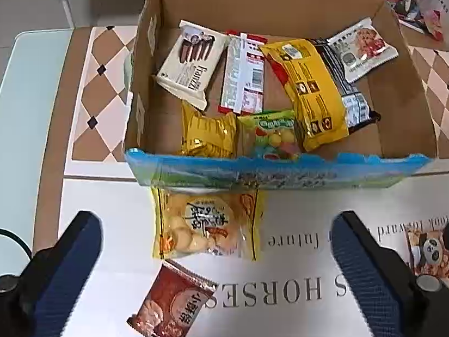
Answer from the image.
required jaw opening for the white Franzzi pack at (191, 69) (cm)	6
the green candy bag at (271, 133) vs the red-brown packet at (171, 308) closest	red-brown packet
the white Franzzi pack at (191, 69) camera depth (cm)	40
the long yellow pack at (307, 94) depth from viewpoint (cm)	39
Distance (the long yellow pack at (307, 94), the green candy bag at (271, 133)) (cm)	7
